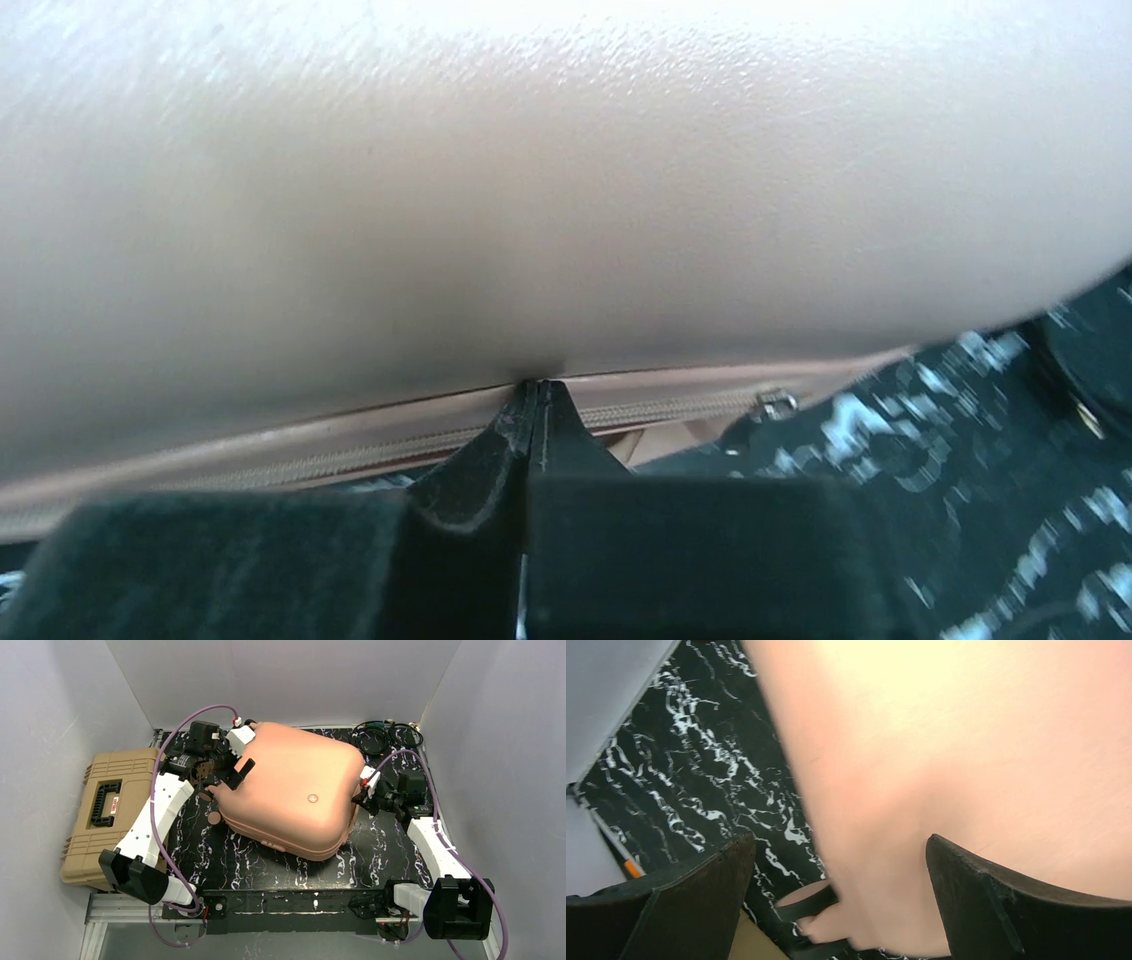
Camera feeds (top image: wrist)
Say how far the point at (1093,361) is from the point at (1036,555).
A) 66 millimetres
B) 17 millimetres
C) 130 millimetres
D) 34 millimetres
C)

Please identify which of the point at (942,523) and the point at (376,577) is nearest the camera.
A) the point at (942,523)
B) the point at (376,577)
B)

How far into the scene is the point at (1093,361), counting from the camera?
A) 358 millimetres
B) 101 millimetres
C) 54 millimetres
D) 190 millimetres
A)

I wonder if the point at (561,449) is further away from the camera than the point at (1036,555).
A) No
B) Yes
A)

Range to the point at (1028,365)?
A) 1517 millimetres
B) 727 millimetres
C) 348 millimetres
C)

Please tell me the depth of the point at (960,587) as seen from the camera.
A) 209 millimetres
B) 309 millimetres
B)

